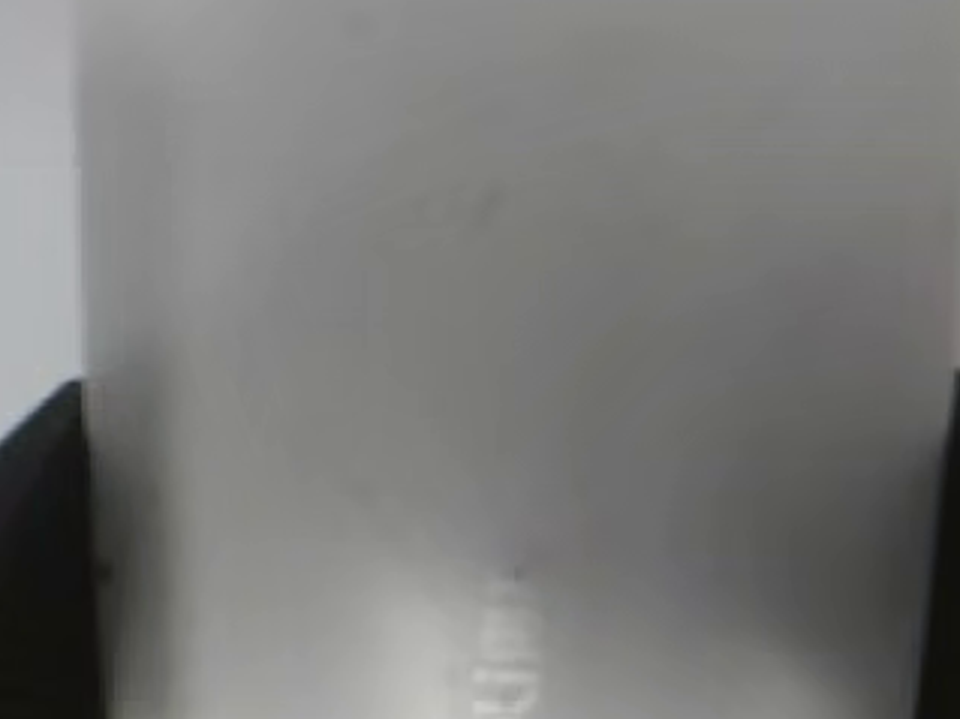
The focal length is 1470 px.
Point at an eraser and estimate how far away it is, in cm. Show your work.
Location: (516, 314)
Opposite edges: (89, 334), (952, 339)
Size in pixels = √((952 − 89)² + (339 − 334)²) = 863 px
Physical size ≈ 6.0 cm
Depth = focal length × physical size / size in pixels = 1470 × 6.0 / 863 = 10.2 cm
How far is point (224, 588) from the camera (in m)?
0.105
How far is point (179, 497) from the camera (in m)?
0.104
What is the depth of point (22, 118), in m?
0.166
